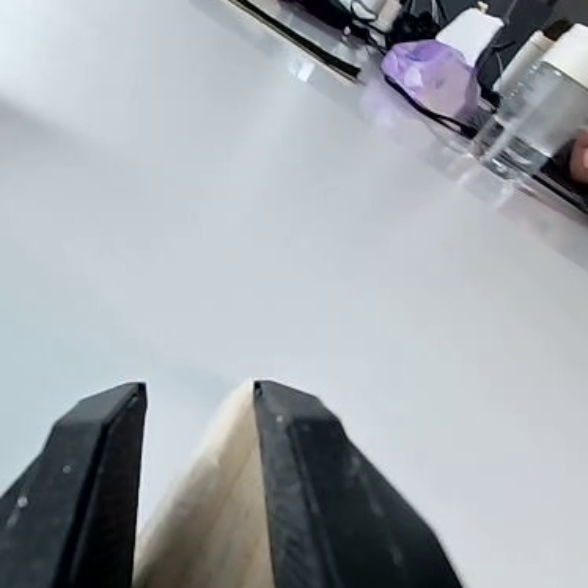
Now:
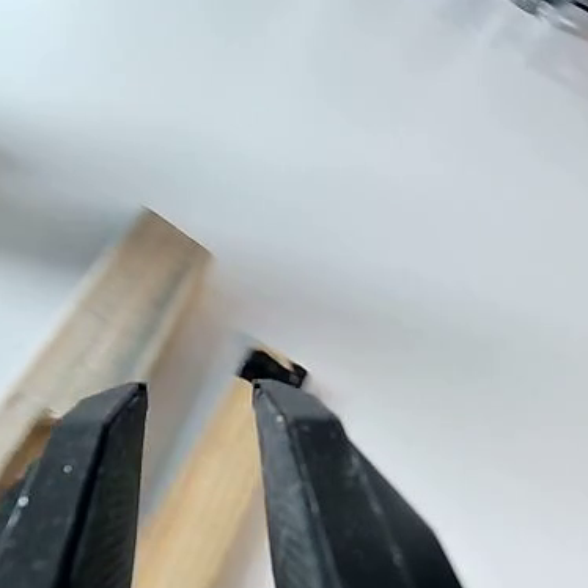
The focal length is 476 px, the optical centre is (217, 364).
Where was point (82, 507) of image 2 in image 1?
on the gripper
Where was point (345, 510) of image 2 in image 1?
on the gripper
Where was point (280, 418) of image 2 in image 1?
on the gripper
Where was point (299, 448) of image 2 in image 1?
on the gripper
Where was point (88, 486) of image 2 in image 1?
on the gripper
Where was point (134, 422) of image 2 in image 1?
on the gripper
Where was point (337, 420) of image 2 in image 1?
on the gripper
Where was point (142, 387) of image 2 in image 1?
on the gripper
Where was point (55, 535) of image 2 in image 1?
on the gripper
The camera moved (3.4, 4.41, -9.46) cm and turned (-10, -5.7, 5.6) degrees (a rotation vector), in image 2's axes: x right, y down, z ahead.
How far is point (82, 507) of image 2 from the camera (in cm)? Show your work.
In image 1: it moves with the camera, so can't triangulate
Estimated depth ≈ 6.2 cm
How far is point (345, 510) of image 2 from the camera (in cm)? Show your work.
In image 1: it moves with the camera, so can't triangulate
Estimated depth ≈ 6.1 cm
